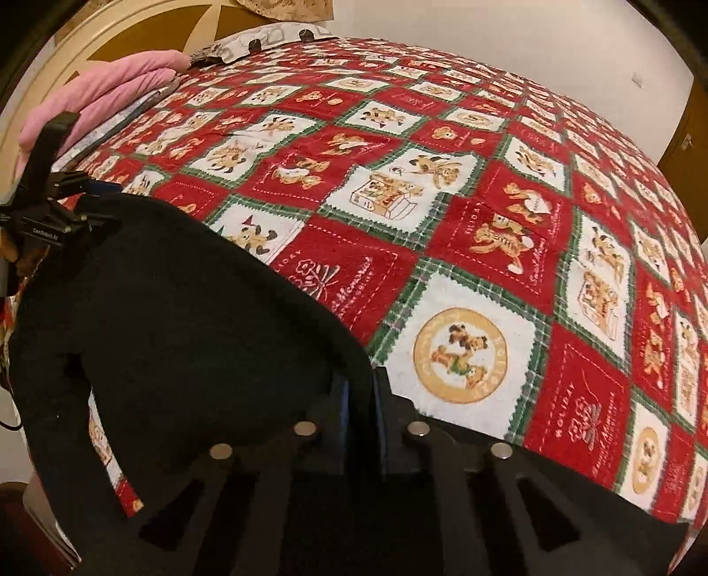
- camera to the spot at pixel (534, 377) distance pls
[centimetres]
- 12.2 centimetres
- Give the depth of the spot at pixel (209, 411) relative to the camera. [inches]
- 4.4 inches
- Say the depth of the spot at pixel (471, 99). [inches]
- 13.4 inches
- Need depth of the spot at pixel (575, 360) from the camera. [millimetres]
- 126 millimetres
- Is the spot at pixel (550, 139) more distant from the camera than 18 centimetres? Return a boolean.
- true
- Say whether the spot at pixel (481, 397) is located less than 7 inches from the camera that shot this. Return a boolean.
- true
